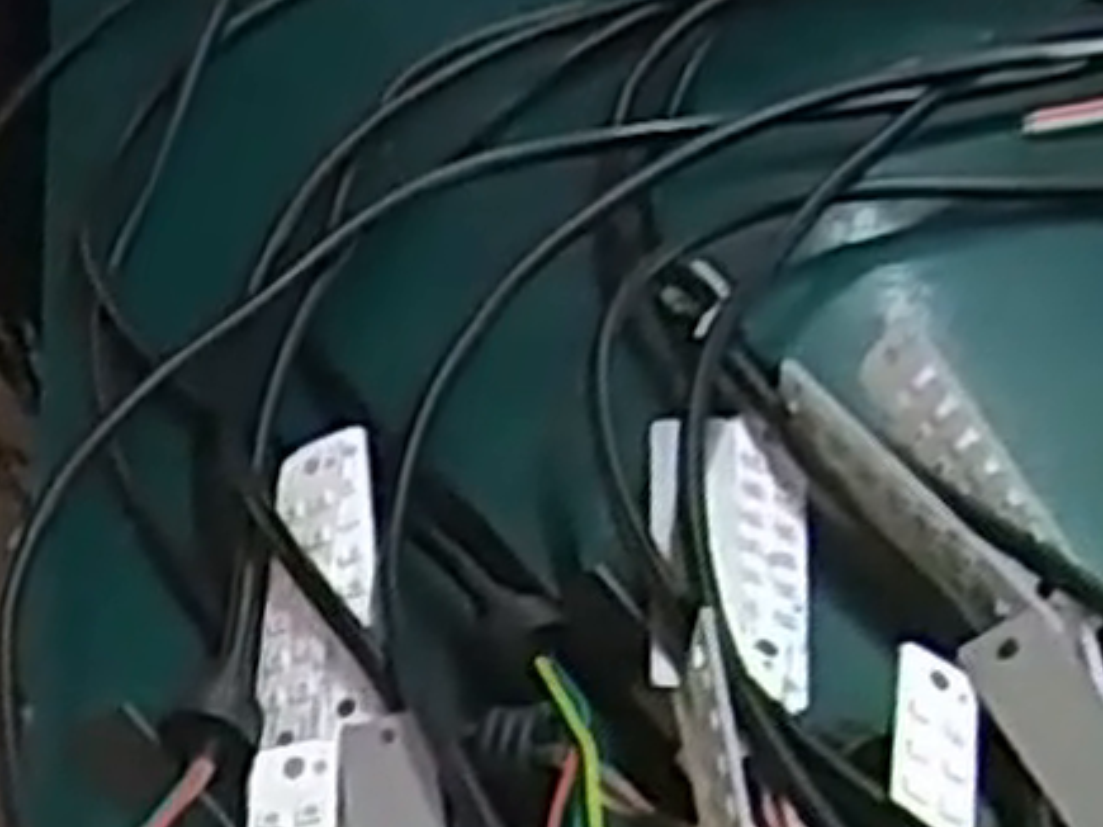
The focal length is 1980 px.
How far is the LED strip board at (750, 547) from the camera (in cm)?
28.2
